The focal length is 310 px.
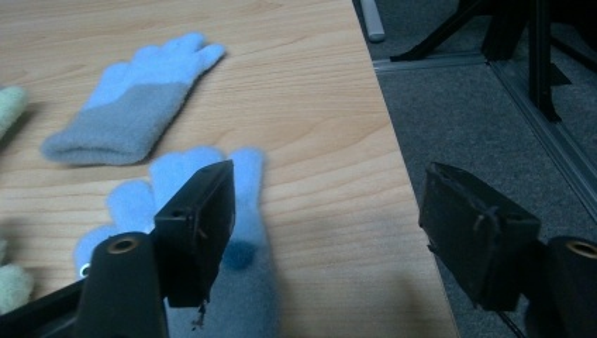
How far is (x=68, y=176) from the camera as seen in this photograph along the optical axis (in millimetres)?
170

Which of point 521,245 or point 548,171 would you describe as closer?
point 521,245

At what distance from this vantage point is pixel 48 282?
0.131 meters

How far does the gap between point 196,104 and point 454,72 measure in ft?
3.932

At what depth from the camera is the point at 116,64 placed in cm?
23.2

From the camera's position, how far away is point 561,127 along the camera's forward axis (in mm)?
933

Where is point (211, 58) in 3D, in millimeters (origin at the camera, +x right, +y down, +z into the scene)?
(-61, -79, 218)

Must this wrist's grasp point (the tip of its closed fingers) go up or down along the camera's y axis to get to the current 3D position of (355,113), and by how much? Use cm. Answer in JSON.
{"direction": "up", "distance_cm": 3.8}

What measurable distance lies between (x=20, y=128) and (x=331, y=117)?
207 mm

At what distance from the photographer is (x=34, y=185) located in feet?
0.555

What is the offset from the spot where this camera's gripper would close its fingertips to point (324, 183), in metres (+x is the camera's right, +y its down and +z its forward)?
(0.004, 0.001, 0.034)

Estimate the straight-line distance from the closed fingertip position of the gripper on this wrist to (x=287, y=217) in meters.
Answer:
0.033

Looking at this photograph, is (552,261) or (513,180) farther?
(513,180)

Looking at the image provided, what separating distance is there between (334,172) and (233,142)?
0.197 ft

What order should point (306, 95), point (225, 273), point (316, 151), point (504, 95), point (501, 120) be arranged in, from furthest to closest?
1. point (504, 95)
2. point (501, 120)
3. point (306, 95)
4. point (316, 151)
5. point (225, 273)

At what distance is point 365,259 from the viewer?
0.122 m

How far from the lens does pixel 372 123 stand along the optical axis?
0.169 meters

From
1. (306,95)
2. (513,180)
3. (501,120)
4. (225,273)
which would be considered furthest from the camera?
(501,120)

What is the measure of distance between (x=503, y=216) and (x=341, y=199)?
0.257 feet

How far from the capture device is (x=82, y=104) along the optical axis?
0.213 m

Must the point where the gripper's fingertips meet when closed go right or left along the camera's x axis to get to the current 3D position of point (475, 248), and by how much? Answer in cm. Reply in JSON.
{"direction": "right", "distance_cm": 3.3}

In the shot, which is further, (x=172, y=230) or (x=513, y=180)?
(x=513, y=180)

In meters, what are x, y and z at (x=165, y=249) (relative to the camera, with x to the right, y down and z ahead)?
(-0.030, 0.018, 0.068)

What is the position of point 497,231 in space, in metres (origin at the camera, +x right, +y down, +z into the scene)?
(0.043, 0.014, 0.066)

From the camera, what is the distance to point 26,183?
6.70 inches

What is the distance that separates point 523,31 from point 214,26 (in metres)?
1.256

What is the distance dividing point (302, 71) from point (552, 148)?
1.005 meters
